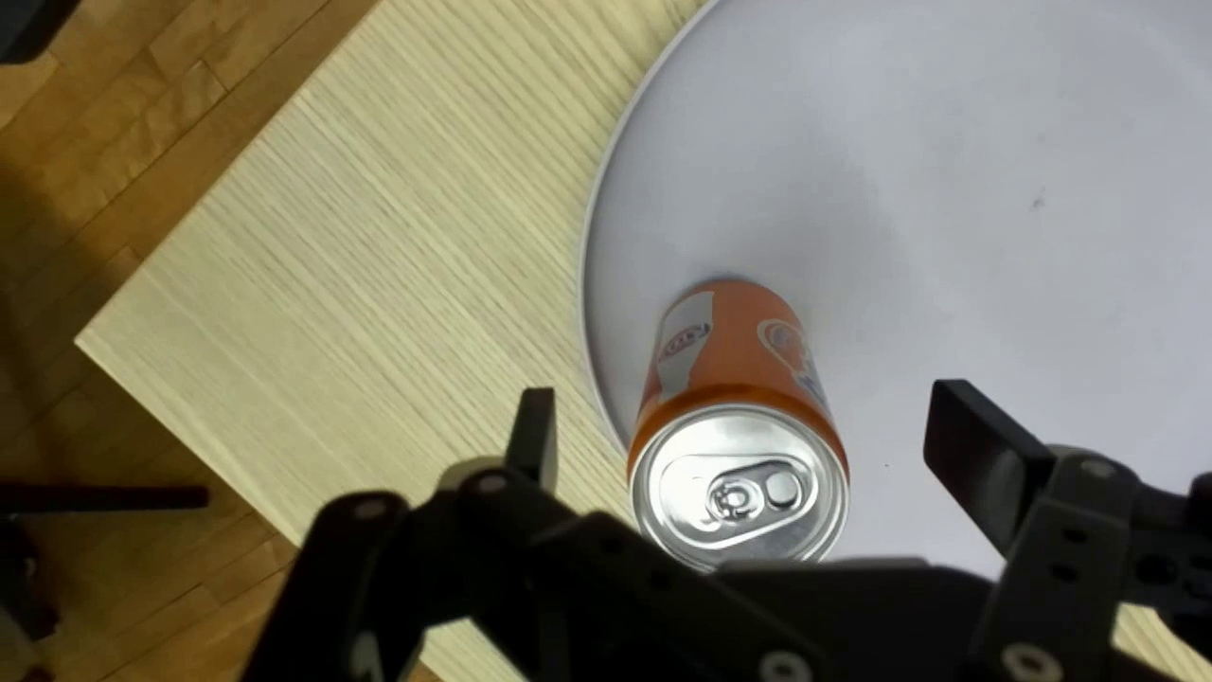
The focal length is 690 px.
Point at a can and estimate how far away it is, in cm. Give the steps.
Location: (739, 472)
Opposite edges: (636, 432), (830, 413)
Apparent size = √((830 - 636)² + (432 - 413)²) = 195 px
Actual size ≈ 4.9 cm
Distance = focal length × actual size / apparent size = 690 × 4.9 / 195 = 17.3 cm
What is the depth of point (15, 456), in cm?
124.4
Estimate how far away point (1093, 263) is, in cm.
24.3
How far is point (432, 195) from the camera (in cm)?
26.3
